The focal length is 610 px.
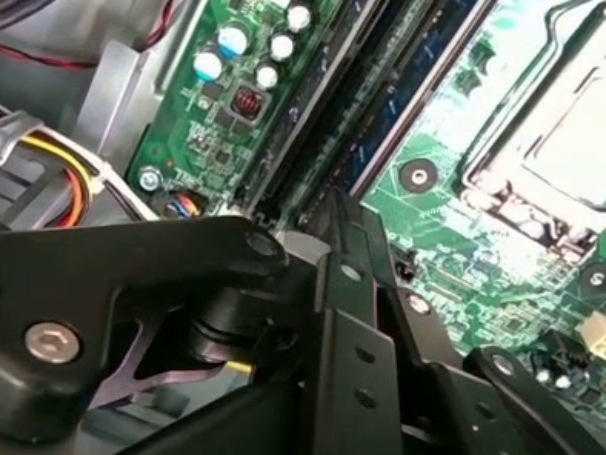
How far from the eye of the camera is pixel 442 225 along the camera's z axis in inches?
8.01

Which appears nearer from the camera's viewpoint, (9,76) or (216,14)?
(216,14)

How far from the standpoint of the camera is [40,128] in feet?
0.58

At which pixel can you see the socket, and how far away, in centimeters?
(602, 122), 18.0 centimeters

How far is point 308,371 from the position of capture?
8.8 centimetres

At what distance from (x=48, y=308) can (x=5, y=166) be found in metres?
0.15

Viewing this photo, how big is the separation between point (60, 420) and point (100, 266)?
2.5cm

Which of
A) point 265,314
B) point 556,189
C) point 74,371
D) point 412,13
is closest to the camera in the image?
point 74,371

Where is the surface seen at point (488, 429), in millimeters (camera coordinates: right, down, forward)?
(27, 30, 87)

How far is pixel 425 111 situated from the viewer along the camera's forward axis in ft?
0.60

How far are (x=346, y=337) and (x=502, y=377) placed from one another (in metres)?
0.04

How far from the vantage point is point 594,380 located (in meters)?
0.23

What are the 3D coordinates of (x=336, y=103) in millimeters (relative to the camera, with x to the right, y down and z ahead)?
(10, -37, 185)

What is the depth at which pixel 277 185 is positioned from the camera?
186 mm

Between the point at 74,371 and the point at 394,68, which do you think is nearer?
the point at 74,371

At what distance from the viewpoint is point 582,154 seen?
18.5 centimetres

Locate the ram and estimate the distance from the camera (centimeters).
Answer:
(428,48), 17.0 centimeters

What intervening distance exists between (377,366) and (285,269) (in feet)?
0.10

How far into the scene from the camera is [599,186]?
0.19m
